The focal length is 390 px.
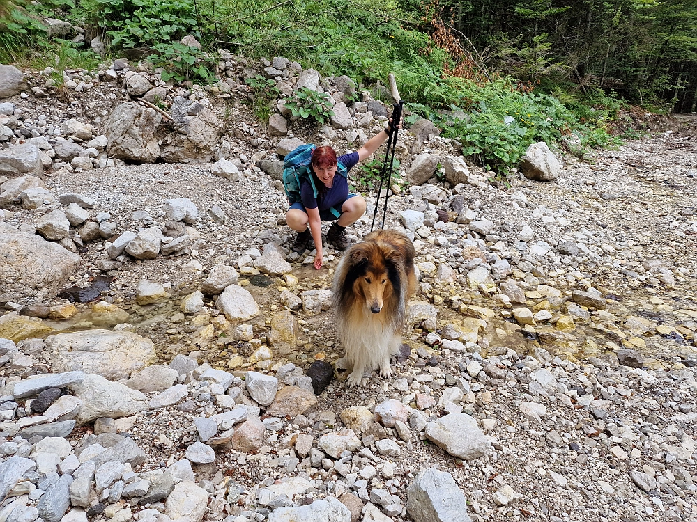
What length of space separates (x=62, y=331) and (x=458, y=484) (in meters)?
3.28

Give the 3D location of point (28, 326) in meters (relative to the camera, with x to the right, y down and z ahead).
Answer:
(-2.57, 0.52, 3.17)

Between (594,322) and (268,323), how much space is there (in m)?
3.14

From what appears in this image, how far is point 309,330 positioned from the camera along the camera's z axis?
12.0 ft

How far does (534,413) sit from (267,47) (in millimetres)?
7111

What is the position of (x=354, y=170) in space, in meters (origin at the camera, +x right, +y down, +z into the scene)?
(0.09, -1.44, 6.23)

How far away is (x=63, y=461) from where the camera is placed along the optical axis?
192 cm

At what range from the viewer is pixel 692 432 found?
257 centimetres

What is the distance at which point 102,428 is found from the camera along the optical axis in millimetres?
2236

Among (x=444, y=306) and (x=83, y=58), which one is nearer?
(x=444, y=306)

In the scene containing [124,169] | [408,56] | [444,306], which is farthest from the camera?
[408,56]

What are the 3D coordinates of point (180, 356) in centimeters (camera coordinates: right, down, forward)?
(-128, 73, 300)

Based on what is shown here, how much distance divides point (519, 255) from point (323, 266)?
2448 millimetres

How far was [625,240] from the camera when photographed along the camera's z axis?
537cm

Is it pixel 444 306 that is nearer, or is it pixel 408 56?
pixel 444 306

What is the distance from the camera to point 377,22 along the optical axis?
9508 millimetres

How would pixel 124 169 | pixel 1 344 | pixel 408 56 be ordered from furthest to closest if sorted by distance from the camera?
pixel 408 56 → pixel 124 169 → pixel 1 344

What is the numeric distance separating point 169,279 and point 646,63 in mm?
17833

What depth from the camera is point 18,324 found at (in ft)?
10.3

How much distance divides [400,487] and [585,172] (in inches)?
311

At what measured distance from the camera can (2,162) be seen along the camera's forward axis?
464 cm

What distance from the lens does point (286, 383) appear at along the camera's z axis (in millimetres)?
2943

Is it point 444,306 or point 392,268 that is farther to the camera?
point 444,306
